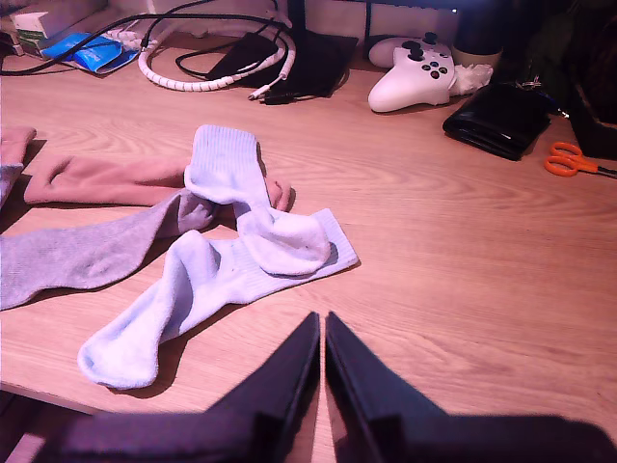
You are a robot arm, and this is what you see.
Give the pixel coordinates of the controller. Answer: <410, 78>
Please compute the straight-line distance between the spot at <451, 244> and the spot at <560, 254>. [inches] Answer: The vector from the spot at <451, 244> to the spot at <560, 254> has a length of 3.6 inches.
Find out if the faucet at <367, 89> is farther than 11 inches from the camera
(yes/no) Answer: I don't see the faucet anywhere in the frame.
